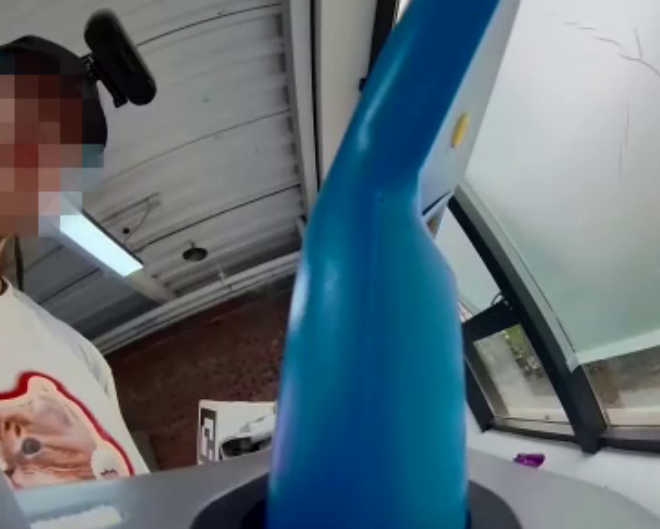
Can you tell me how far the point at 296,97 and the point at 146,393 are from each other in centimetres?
304.9

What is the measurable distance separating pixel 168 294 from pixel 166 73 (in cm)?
225.5

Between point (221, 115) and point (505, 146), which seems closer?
point (505, 146)

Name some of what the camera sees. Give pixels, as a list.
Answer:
- squeegee [383, 294]

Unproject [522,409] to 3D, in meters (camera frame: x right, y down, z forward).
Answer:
(1.216, 0.919, 1.345)

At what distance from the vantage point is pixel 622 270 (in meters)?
0.546

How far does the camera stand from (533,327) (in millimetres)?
853

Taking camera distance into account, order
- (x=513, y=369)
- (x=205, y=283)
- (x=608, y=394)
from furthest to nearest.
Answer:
(x=205, y=283) → (x=513, y=369) → (x=608, y=394)

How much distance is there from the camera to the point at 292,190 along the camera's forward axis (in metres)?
2.519

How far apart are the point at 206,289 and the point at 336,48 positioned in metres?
2.243

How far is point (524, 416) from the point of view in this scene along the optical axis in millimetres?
1306

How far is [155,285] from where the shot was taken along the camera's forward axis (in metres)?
2.660

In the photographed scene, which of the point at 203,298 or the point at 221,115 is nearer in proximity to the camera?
the point at 221,115

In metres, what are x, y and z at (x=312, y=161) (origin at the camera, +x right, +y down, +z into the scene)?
(-0.140, -0.777, 2.051)

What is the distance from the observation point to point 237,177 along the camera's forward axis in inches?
84.56

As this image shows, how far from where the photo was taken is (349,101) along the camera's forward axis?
160.1 cm

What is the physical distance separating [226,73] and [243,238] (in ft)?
5.358

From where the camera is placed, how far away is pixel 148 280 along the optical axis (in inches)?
100.58
